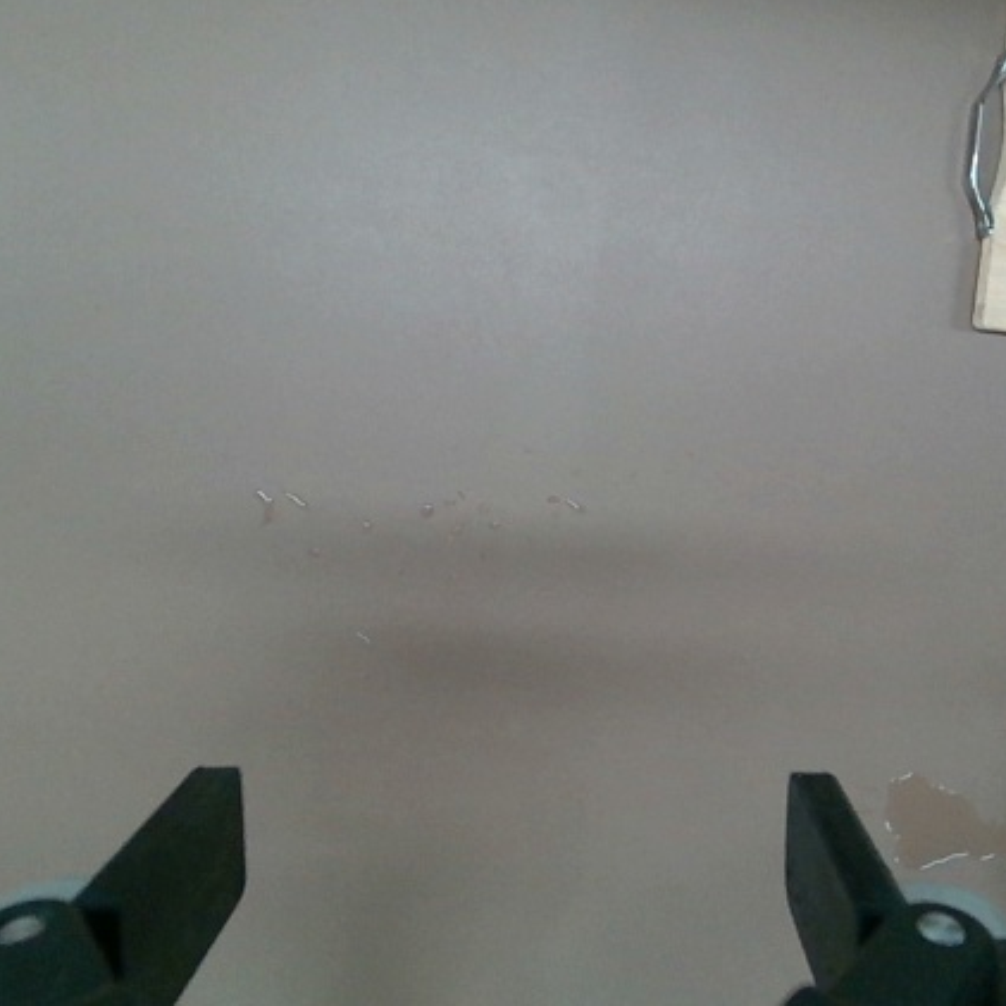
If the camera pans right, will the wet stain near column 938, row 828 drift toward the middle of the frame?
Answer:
Yes
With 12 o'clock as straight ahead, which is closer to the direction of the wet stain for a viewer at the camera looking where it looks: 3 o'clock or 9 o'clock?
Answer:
3 o'clock
